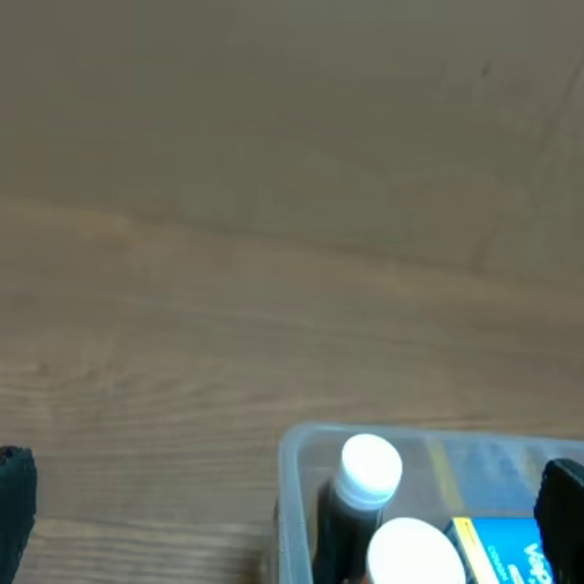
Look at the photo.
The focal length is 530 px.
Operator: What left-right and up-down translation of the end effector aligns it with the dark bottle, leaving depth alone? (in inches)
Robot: Right: 1.3 in / down: 4.7 in.
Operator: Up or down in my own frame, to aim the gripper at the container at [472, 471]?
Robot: Down.
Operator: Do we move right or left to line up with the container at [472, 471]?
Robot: Right.
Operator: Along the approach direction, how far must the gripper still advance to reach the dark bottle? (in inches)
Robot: 4.1 in.
